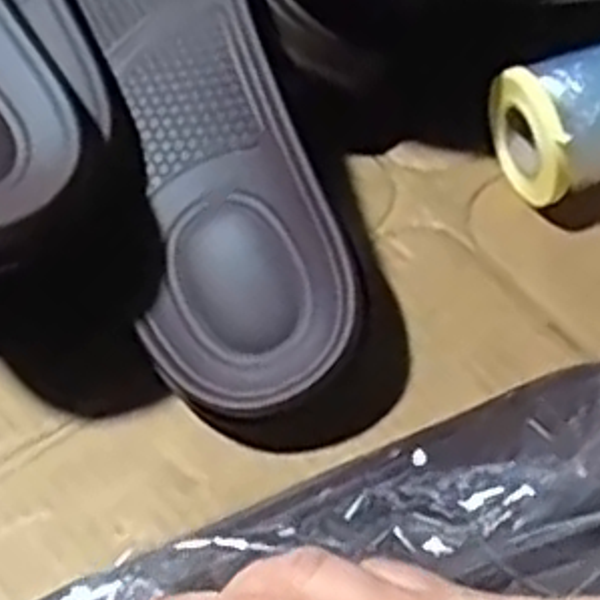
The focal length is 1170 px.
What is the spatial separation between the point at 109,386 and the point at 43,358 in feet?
0.09

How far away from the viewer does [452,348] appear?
0.40m

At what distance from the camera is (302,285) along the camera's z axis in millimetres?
369

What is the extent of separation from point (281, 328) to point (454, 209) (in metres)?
0.10

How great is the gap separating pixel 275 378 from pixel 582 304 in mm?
117

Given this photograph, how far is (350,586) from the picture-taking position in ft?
0.92

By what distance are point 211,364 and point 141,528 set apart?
0.06 metres

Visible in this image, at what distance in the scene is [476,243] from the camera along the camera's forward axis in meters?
0.43

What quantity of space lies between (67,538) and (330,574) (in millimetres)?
116

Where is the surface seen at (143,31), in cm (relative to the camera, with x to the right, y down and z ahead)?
(-5.3, -9.1, 40.2)

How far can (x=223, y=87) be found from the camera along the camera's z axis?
1.266ft

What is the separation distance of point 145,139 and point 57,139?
5.2 cm

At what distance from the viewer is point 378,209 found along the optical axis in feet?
1.44

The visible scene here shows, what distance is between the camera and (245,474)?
0.38 meters

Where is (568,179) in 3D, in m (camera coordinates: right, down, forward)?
(0.094, -0.042, 0.410)

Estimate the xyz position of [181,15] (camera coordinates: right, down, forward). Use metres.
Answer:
(-0.040, -0.095, 0.396)

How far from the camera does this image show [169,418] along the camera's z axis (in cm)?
38.8

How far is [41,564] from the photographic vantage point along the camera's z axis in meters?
0.36
